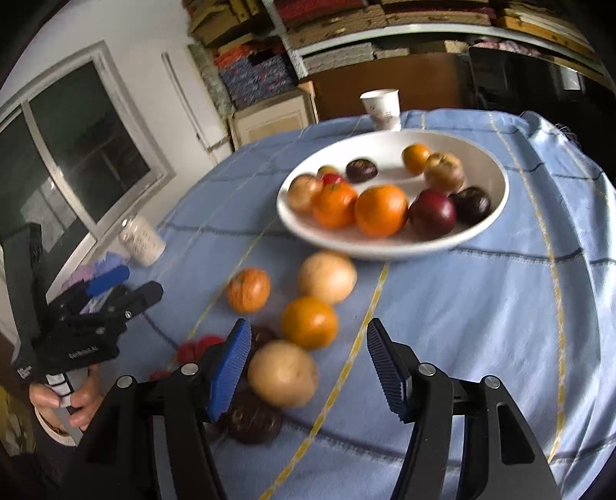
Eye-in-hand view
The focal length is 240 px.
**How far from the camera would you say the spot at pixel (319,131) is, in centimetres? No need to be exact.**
55 centimetres.

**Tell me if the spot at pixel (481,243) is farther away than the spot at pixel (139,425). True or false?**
True.

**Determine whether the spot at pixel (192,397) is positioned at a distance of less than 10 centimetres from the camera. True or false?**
True.

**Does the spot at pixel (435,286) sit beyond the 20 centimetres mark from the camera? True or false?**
False.

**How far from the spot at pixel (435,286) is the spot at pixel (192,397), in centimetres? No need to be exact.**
Roughly 17 centimetres.

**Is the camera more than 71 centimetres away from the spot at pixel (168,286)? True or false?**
False.

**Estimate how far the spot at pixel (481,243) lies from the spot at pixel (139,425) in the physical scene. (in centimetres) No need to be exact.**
Around 25 centimetres.

